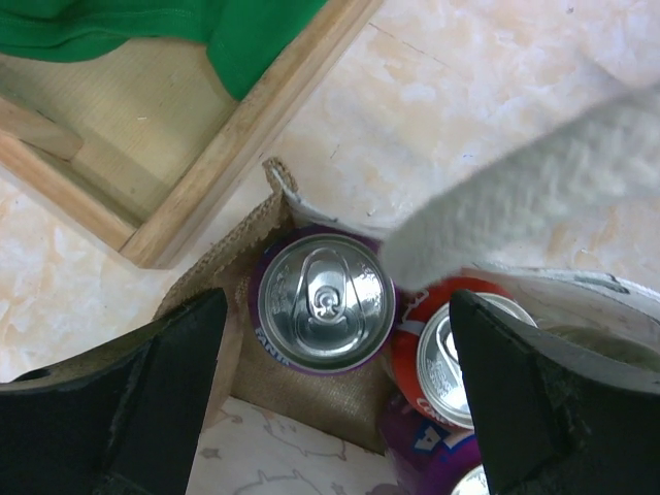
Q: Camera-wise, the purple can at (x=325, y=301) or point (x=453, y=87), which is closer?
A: purple can at (x=325, y=301)
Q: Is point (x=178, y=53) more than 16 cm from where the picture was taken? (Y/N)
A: Y
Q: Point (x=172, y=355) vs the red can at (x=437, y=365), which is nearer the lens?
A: point (x=172, y=355)
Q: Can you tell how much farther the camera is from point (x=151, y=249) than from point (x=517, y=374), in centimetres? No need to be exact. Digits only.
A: 12
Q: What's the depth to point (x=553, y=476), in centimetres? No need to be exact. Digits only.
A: 8
